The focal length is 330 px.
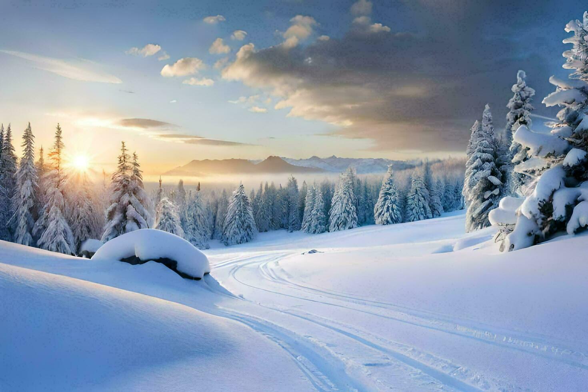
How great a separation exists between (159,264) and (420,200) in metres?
55.2

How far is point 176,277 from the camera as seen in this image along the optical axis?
1054 cm

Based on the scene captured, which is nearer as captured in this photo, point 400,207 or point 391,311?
point 391,311

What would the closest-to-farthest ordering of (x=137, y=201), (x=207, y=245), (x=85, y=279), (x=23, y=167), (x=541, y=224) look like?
(x=85, y=279), (x=541, y=224), (x=137, y=201), (x=23, y=167), (x=207, y=245)

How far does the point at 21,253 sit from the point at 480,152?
1250 inches

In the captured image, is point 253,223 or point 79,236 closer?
point 79,236

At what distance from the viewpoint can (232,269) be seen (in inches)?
877

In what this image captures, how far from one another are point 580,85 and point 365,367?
483 inches

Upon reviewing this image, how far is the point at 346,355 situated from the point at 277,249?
126 feet

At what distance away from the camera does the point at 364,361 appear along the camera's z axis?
543 cm

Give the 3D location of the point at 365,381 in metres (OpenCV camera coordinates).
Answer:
(1.01, 2.63, 4.70)

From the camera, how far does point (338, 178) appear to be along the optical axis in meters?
73.9

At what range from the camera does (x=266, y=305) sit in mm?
10352

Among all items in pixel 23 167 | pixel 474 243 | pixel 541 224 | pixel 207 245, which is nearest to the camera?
pixel 541 224

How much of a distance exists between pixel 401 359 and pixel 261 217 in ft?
246

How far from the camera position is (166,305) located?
19.4 feet

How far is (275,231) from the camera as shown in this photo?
77.1m

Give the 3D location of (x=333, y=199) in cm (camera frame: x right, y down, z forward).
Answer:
(757, 58, 6369)

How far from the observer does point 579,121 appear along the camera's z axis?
35.7ft

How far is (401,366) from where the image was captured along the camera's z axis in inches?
210

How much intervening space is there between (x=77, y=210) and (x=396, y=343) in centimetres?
3630

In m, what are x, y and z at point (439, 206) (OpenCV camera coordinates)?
(28.97, 2.11, 65.81)

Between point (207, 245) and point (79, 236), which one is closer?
point (79, 236)
